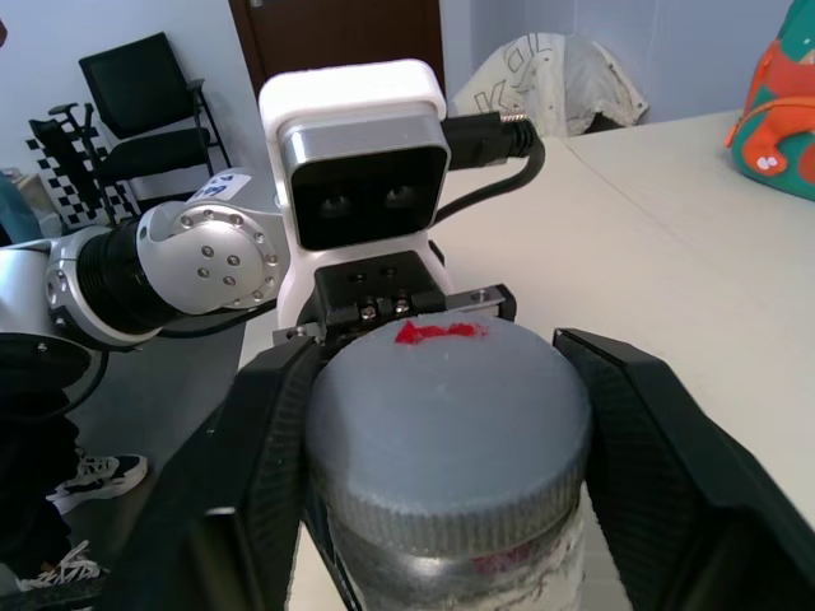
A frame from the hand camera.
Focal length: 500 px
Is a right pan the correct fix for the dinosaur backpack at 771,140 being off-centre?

yes

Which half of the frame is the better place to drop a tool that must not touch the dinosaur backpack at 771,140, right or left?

left

